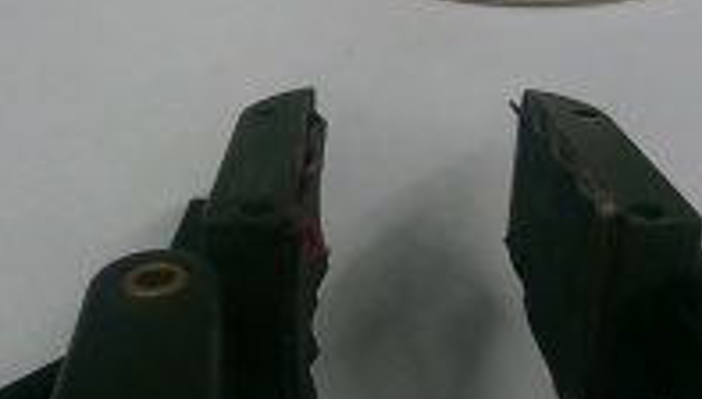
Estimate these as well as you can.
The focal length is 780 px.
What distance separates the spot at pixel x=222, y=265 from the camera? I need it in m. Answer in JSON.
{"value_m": 0.07}
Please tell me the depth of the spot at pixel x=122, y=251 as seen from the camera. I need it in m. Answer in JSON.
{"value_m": 0.12}
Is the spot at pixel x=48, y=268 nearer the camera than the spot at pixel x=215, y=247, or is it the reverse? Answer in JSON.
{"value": "spot at pixel x=215, y=247"}
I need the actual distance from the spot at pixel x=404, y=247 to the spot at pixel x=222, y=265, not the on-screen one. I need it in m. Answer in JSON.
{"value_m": 0.05}
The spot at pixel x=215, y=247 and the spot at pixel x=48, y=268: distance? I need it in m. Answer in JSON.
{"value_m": 0.06}
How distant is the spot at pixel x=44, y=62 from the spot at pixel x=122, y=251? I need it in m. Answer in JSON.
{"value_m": 0.04}
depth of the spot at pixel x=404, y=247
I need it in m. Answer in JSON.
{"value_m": 0.12}
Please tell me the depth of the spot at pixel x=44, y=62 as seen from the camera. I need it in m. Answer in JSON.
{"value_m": 0.14}
